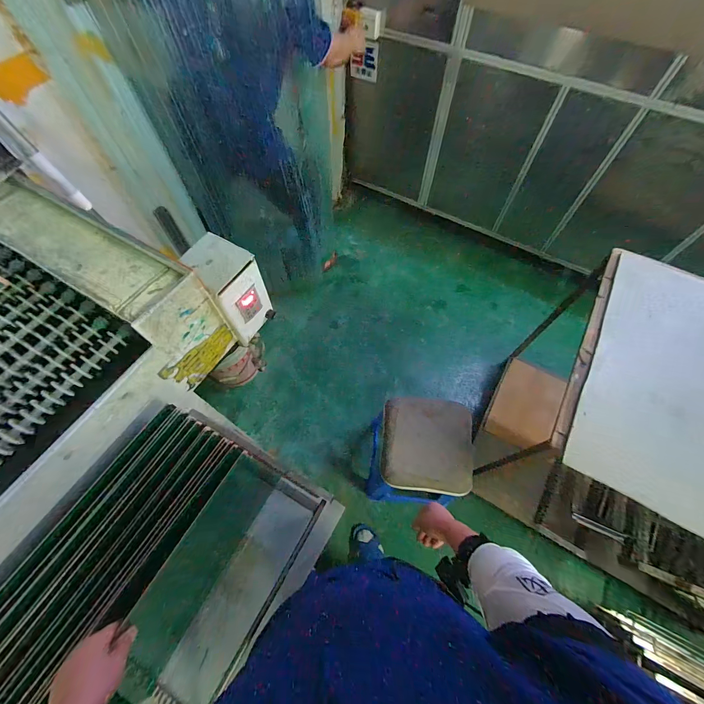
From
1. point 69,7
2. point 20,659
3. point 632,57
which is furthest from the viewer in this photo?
point 632,57

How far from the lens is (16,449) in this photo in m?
0.540

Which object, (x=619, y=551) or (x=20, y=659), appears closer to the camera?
(x=20, y=659)

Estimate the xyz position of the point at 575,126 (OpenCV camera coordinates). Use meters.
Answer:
(1.103, -1.114, 1.578)

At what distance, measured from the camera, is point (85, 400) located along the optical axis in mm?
595

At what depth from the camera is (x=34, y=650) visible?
47.0 cm

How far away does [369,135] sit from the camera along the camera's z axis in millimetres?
1919

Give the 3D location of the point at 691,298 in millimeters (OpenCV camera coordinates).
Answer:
(985, -157, 929)

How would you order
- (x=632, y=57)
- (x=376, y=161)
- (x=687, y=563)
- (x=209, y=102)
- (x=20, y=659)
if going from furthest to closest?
1. (x=376, y=161)
2. (x=632, y=57)
3. (x=687, y=563)
4. (x=209, y=102)
5. (x=20, y=659)

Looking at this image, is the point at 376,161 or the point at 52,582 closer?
the point at 52,582

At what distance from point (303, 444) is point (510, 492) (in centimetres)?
92.5

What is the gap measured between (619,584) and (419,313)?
1.448 m

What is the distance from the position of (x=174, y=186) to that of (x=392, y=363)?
3.969 ft

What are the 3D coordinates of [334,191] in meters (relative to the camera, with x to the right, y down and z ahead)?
(-0.123, -1.136, 2.257)

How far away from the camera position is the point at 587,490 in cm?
127.5

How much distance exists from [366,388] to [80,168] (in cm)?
133.6

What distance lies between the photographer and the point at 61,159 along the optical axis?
0.838 metres

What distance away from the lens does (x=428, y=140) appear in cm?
179.1

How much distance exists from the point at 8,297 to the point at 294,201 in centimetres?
109.1

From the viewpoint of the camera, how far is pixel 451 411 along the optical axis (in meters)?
1.109

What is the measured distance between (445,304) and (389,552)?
49.64 inches

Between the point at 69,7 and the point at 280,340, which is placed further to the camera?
the point at 280,340

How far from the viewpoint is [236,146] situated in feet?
3.902
